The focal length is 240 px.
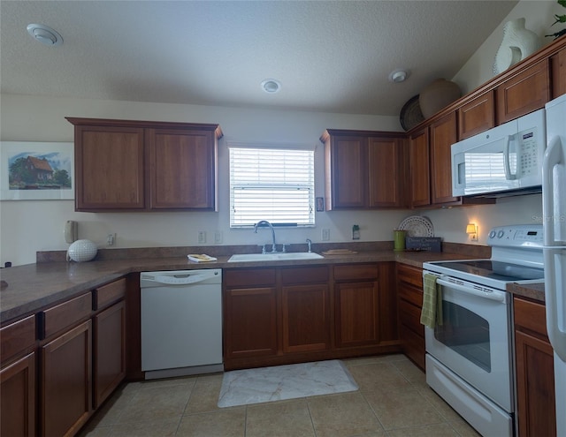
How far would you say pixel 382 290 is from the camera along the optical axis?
2311 millimetres

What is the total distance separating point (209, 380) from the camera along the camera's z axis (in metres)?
1.99

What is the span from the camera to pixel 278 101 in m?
2.69

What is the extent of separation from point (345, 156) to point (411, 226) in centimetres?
119

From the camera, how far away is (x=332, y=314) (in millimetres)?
2236

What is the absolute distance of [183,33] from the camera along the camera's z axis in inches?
78.2

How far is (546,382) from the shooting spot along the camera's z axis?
1118mm

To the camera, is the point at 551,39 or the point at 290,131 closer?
the point at 551,39

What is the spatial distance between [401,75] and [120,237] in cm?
333

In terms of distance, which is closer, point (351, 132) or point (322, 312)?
point (322, 312)

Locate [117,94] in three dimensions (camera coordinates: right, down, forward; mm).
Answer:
(-1700, -1278, 2498)

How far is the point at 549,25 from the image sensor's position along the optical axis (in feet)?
5.79

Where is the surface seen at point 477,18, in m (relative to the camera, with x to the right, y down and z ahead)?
(1.66, -1.71, 2.09)

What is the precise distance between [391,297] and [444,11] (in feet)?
8.18

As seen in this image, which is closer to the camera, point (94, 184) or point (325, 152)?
point (94, 184)

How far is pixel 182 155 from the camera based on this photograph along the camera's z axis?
2350mm

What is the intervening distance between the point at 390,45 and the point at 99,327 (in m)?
3.21

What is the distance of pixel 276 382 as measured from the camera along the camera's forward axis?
195 cm

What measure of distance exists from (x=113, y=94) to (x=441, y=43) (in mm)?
3221

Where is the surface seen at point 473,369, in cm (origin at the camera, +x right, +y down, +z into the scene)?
(115, 91, 147)

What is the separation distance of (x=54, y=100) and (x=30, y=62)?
0.40m
